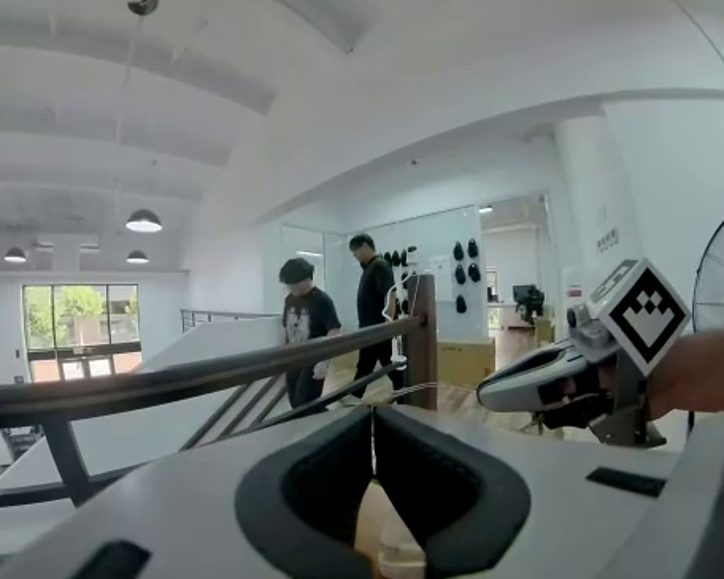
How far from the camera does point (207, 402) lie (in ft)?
5.350

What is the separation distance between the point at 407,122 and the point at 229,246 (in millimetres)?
3432

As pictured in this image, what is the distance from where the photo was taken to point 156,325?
4.949 meters

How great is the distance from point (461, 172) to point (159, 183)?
16.879 feet

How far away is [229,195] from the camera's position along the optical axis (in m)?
3.220

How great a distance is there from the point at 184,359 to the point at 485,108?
2.667m

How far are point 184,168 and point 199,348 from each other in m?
3.436

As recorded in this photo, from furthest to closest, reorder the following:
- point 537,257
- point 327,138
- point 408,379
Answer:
point 537,257, point 327,138, point 408,379

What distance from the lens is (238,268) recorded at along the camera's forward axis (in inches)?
137.32

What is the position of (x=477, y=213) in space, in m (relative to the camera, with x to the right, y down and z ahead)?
(1.540, -1.029, 2.945)

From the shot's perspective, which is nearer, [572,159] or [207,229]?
[572,159]

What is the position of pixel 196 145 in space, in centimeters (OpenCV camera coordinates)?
(-256.4, -222.5, 295.3)

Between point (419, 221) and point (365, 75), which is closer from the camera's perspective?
point (365, 75)

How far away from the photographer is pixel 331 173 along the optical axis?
1.870m

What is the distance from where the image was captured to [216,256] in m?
4.068

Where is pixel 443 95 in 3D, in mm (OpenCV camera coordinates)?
(515, -1244, 1241)

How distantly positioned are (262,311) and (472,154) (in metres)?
3.617

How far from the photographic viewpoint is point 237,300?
139.67 inches

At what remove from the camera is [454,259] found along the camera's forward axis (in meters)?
3.134

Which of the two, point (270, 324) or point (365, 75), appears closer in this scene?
point (365, 75)

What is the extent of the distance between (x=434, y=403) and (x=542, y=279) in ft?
14.162

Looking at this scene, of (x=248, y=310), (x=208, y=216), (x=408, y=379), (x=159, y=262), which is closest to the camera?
(x=408, y=379)

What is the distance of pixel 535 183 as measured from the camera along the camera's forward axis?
8.021ft
